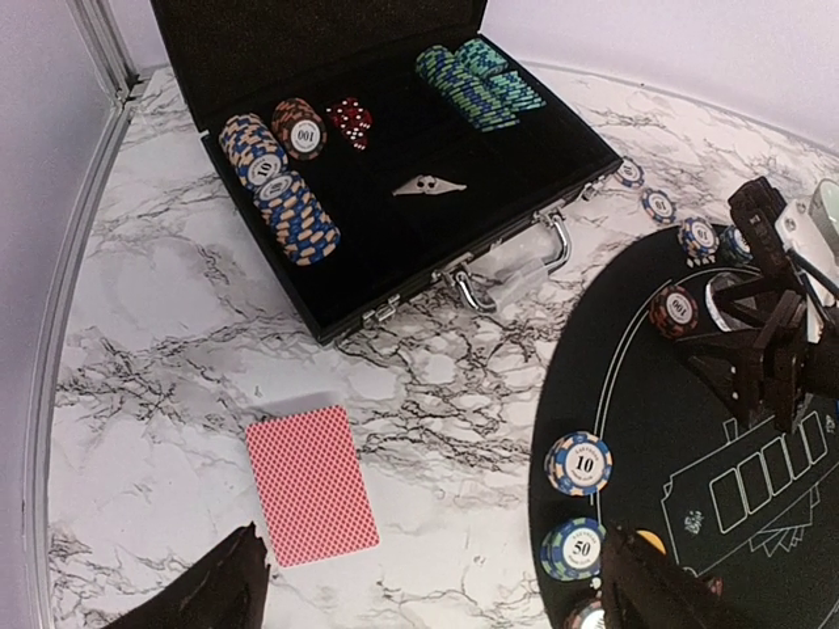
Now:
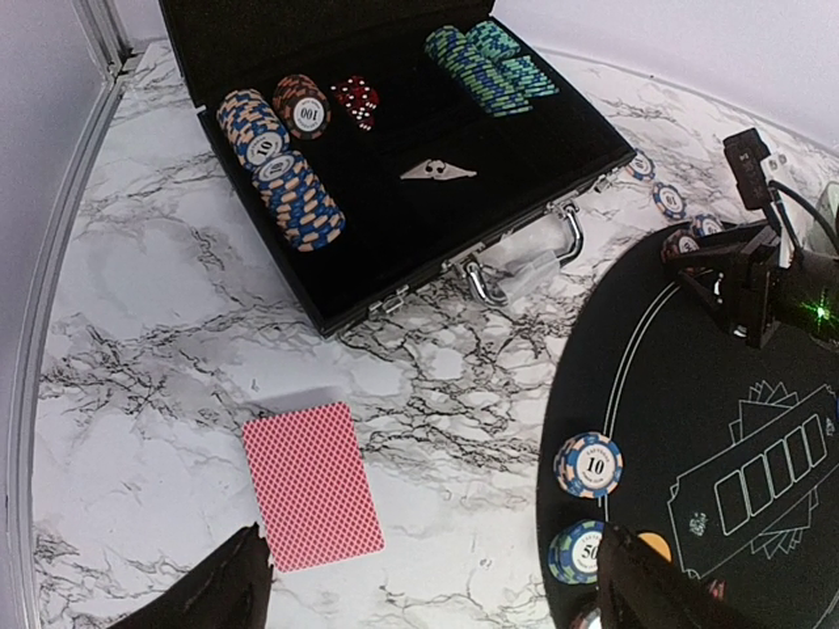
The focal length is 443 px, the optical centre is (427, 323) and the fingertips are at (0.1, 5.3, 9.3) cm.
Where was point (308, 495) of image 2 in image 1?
[307, 493]
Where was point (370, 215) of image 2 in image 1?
[363, 230]
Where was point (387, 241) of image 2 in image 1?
[380, 254]
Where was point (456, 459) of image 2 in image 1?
[449, 459]
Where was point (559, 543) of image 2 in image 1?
[551, 540]
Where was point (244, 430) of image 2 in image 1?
[247, 433]
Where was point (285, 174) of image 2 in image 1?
[283, 194]
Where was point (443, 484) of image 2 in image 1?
[437, 483]
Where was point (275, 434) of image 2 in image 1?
[277, 436]
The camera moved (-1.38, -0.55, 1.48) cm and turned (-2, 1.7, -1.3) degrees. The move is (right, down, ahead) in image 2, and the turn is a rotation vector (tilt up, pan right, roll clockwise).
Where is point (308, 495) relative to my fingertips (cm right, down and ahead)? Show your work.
Match in image 1: (307, 493)
Lens distortion: significant, but it mostly cancels in the depth
With the camera's turn undone = (307, 493) rotated by (2, -1.7, 1.3) degrees = (291, 474)
Disparity in y = 474 - 495 = -21 px
Pixels from centre = 474 - 323 = 151 px
Depth = (focal length × move down - pixels from centre × move ahead) / disparity = (443 × (-0.55) - 151 × 1.48) / (-21) = (-243.65 - 223.48) / (-21) = -467.13 / (-21) = 22.2 cm
Right of the camera ≈ -6.4 cm
Down from the camera ≈ 9.3 cm
From the fingertips = (right, down, depth) - fingertips = (-6.4, 9.3, 22.2) - (0.1, 5.3, 9.3) = (-6.5, 4.0, 12.9) cm
Is that point where the fingertips would close? no
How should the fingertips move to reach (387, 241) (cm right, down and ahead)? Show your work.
Match in image 1: (380, 254)
Lens distortion: small
With the camera's turn undone = (380, 254) rotated by (2, -1.7, 1.3) degrees = (368, 237)
Disparity in x = 368 - 387 = -19 px
Pixels from centre = 368 - 427 = -59 px
Depth = (focal length × move right - pixels from centre × move ahead) / disparity = (443 × (-1.38) - (-59) × 1.48) / (-19) = (-611.34 - (-87.32)) / (-19) = -524.02 / (-19) = 27.6 cm
Right of the camera = (x - centre x) × depth / focal length = (387 - 427) × 27.6 / 443 = -2.5 cm
Down from the camera = (y - centre y) × depth / focal length = (241 - 323) × 27.6 / 443 = -5.1 cm
From the fingertips = (right, down, depth) - fingertips = (-2.5, -5.1, 27.6) - (0.1, 5.3, 9.3) = (-2.6, -10.4, 18.3) cm
Is that point where the fingertips would close? no
